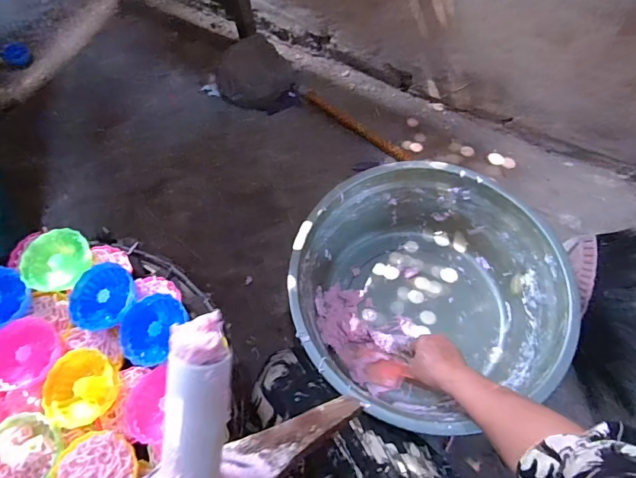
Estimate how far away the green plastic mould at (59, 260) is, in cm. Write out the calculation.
Edges: (19, 261), (93, 261)
Real size ≈ 7.0 cm
Size in the image = 93 − 19 = 74 px
Focal length ≈ 430 px
Depth = focal length × real size ÷ size in the image = 430 × 7.0 ÷ 74 = 40.7 cm
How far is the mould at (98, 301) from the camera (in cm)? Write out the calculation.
Edges: (103, 262), (103, 330)
Real size ≈ 6.2 cm
Size in the image = 330 − 262 = 68 px
Depth = focal length × real size ÷ size in the image = 430 × 6.2 ÷ 68 = 39.2 cm
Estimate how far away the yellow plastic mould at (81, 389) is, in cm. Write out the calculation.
Edges: (80, 348), (80, 427)
Real size ≈ 6.8 cm
Size in the image = 427 − 348 = 79 px
Depth = focal length × real size ÷ size in the image = 430 × 6.8 ÷ 79 = 37.0 cm
